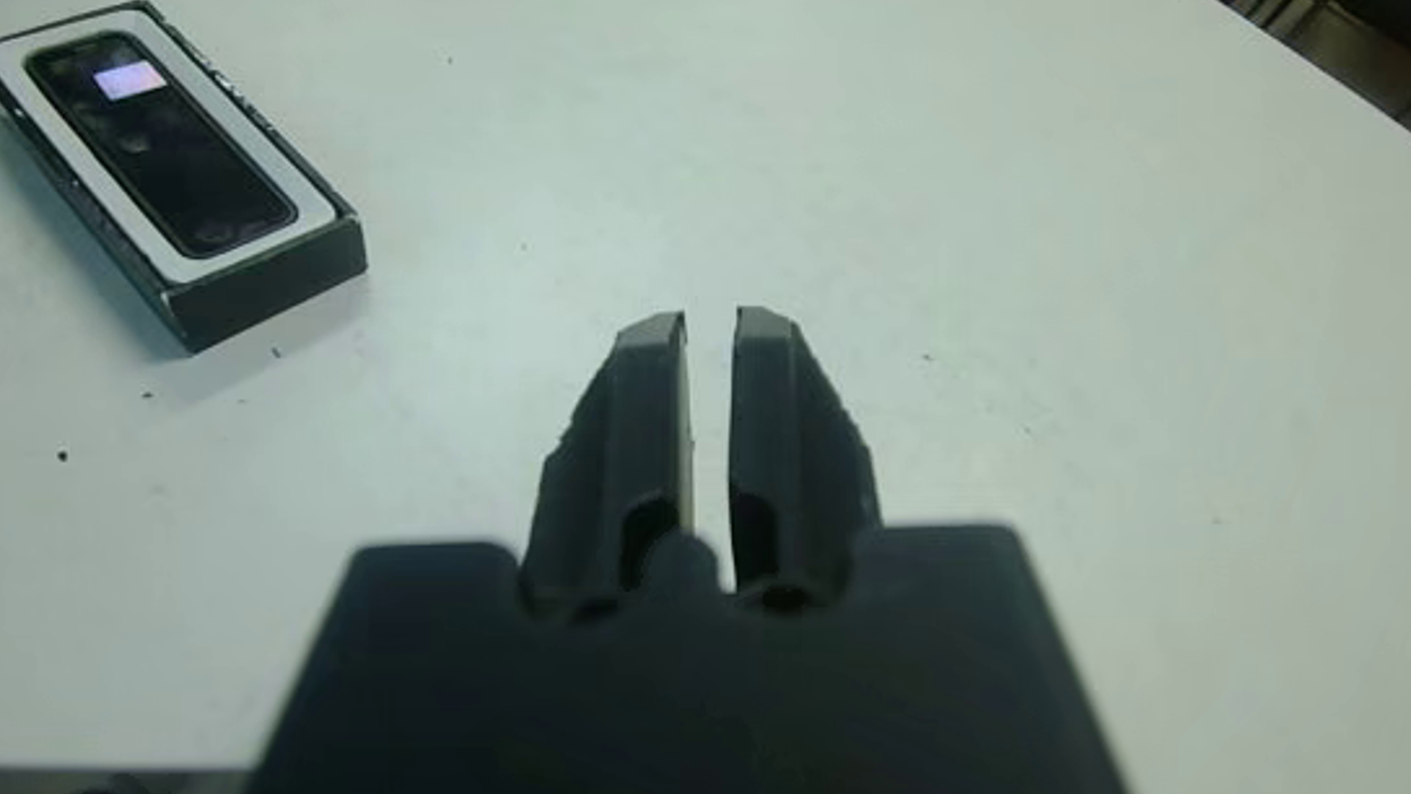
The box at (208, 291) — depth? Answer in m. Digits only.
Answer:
0.182
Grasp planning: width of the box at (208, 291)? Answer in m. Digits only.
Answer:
0.051
